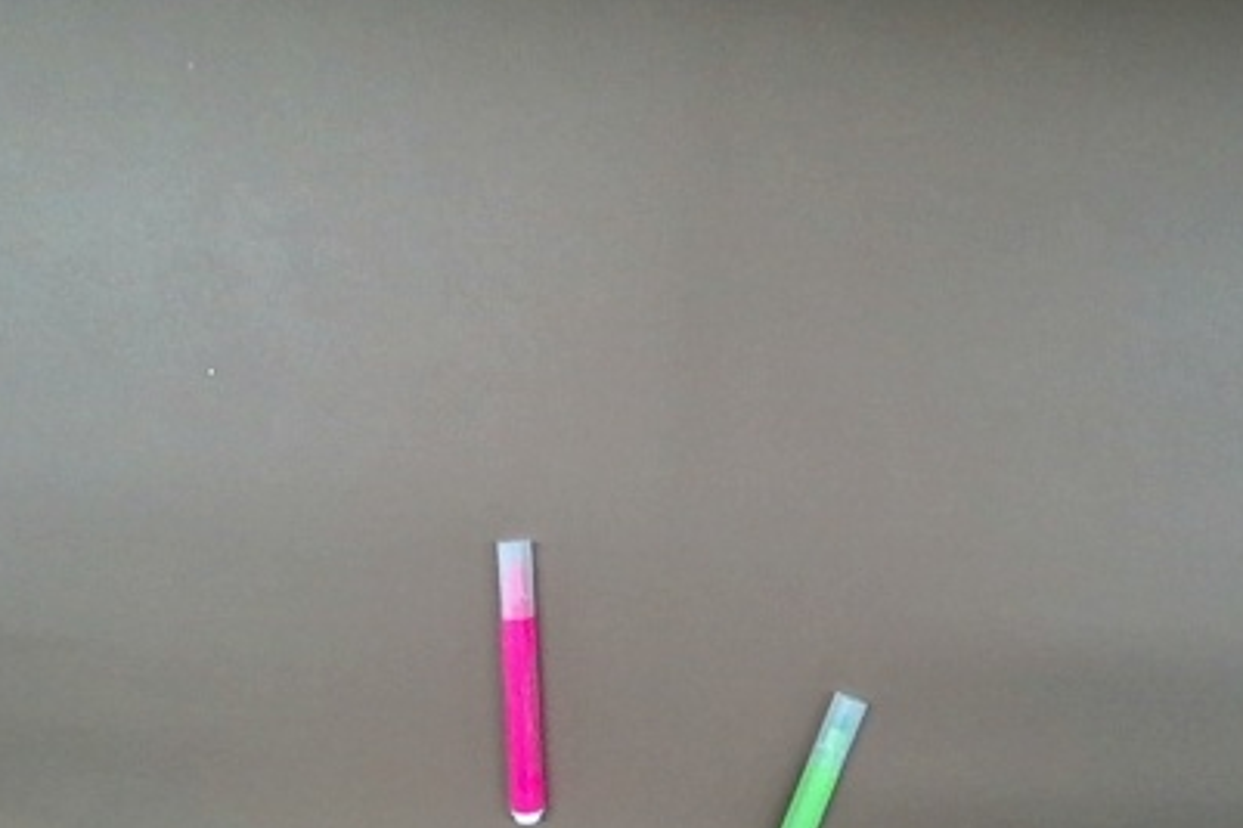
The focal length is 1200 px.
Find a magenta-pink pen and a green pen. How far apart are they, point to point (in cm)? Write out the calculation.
Magenta-pink pen: pixel (519, 553), depth ≈ 54.9 cm
Green pen: pixel (841, 724), depth ≈ 54.7 cm
Difference in the image plane ≈ 16.6 cm
Depth difference = 54.9 − 54.7 = 0.2 cm
Total distance = √(difference in the image plane² + depth difference²) = √(16.6² + 0.2²) = 16.6 cm
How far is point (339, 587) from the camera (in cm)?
56.3
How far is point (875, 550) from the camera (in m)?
0.545
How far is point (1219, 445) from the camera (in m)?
0.530
